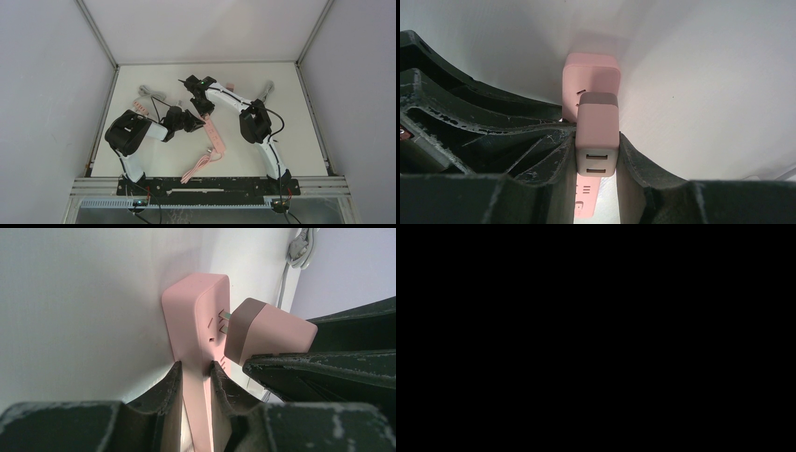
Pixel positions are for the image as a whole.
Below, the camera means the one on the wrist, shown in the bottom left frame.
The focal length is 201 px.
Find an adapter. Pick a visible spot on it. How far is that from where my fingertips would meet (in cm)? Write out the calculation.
Where the fingertips would meet: at (196, 364), depth ≈ 14.9 cm
Adapter: at (269, 332), depth ≈ 11.1 cm
Ahead = object depth − fingertip depth = 11.1 − 14.9 = -3.8 cm
Right of the fingertips ≈ 4.0 cm
Down from the fingertips ≈ -2.2 cm
Distance = √(ahead² + right² + down²) = √((-3.8)² + 4.0² + (-2.2)²) = 5.9 cm
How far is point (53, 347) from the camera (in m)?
0.08
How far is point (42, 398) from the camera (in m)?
0.08
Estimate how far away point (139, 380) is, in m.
0.13
